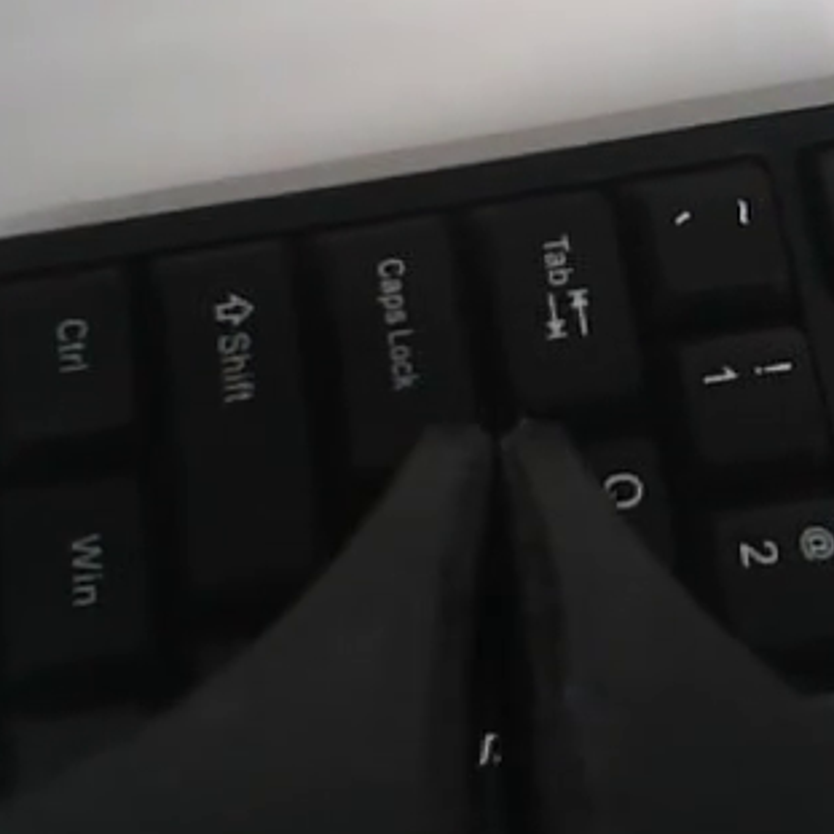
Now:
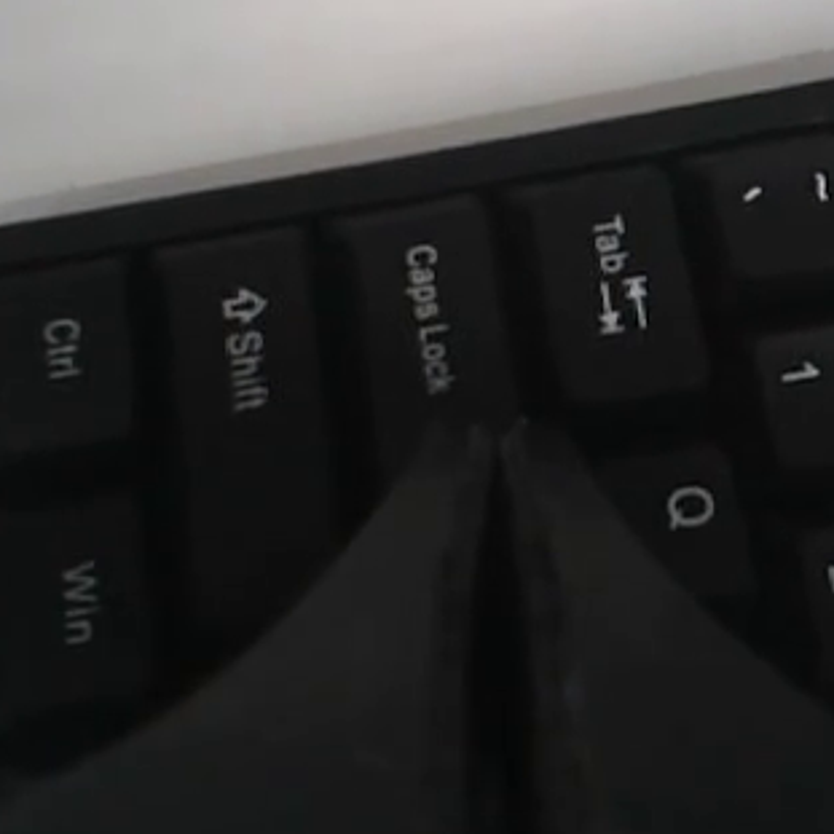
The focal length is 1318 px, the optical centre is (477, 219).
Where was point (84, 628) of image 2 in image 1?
[90, 592]
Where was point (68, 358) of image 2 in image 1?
[77, 354]
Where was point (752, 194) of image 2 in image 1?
[682, 218]
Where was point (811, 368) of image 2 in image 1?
[729, 372]
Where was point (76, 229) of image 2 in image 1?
[84, 240]
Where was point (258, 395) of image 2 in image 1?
[246, 389]
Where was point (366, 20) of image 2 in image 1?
[345, 54]
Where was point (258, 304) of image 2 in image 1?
[246, 308]
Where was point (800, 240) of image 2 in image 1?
[723, 259]
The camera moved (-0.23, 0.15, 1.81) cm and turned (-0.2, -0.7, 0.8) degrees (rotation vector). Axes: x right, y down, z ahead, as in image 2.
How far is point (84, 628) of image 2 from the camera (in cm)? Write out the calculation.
Same point in image 1: (90, 592)
Lens distortion: small
With the camera's turn undone = (90, 592) rotated by (0.2, 0.7, -0.8) degrees = (113, 591)
Disparity in y = 591 - 628 = -37 px
Pixels from centre = 591 - 219 = 372 px
Depth = (focal length * move down - pixels from centre * move ahead) / disparity = (1318 * 0.15 - 372 * 1.81) / (-37) = (197.7 - 673.32) / (-37) = -475.62 / (-37) = 12.9 cm
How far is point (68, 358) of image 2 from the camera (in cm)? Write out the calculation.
Same point in image 1: (77, 354)
Lens distortion: small
With the camera's turn undone = (77, 354) rotated by (0.2, 0.7, -0.8) degrees = (97, 354)
Disparity in x = 97 - 68 = 29 px
Pixels from centre = 97 - 477 = -380 px
Depth = (focal length * move right - pixels from centre * move ahead) / disparity = (1318 * (-0.23) - (-380) * 1.81) / 29 = (-303.14 - (-687.8)) / 29 = 384.66 / 29 = 13.3 cm
